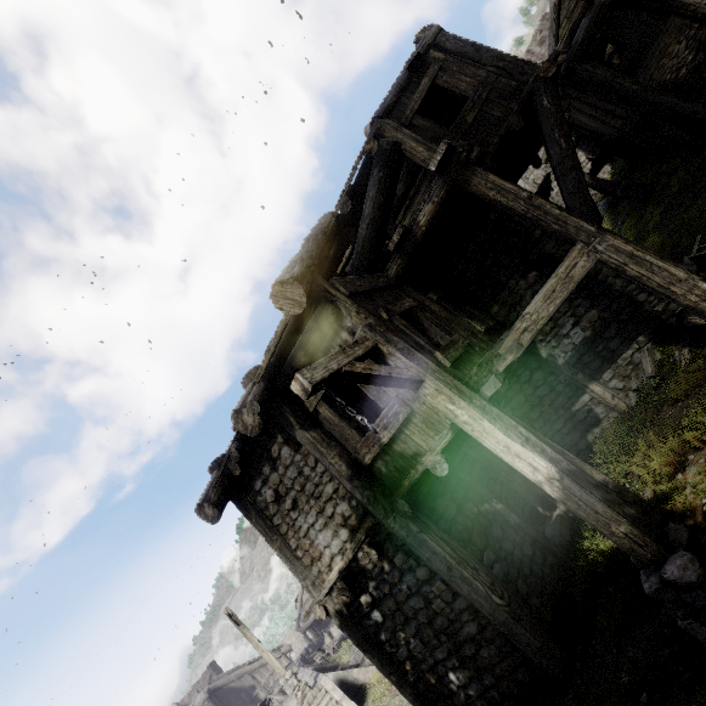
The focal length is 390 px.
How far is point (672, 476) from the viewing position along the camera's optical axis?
218 inches

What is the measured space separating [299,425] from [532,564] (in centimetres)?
449

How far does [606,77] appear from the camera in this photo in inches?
468

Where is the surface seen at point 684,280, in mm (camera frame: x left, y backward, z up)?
(-4929, -5774, 1084)

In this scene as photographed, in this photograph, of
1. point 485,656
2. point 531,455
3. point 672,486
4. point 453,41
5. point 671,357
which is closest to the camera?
point 531,455

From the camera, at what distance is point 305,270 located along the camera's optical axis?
6014mm

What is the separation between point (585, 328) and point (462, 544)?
5.46 meters

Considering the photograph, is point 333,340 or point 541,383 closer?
point 333,340

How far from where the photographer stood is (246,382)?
7056 millimetres

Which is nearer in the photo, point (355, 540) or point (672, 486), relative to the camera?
point (672, 486)

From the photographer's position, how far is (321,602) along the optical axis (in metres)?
7.19

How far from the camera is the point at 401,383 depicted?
4083mm

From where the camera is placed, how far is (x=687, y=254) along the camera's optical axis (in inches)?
377

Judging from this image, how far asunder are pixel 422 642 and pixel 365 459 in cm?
317

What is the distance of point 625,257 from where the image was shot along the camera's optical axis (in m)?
6.04

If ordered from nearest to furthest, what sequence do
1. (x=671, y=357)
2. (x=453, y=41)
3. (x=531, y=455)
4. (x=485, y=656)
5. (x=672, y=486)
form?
(x=531, y=455) → (x=672, y=486) → (x=485, y=656) → (x=671, y=357) → (x=453, y=41)

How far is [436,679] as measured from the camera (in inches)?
249

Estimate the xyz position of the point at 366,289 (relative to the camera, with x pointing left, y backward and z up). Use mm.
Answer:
(-231, -6745, 1093)

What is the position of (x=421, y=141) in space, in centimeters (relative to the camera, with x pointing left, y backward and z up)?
(-127, -729, 393)

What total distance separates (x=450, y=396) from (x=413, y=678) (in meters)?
5.71

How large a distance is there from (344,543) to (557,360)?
612cm

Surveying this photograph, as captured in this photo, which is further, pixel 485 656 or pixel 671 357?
pixel 671 357

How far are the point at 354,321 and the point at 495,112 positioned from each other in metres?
6.32
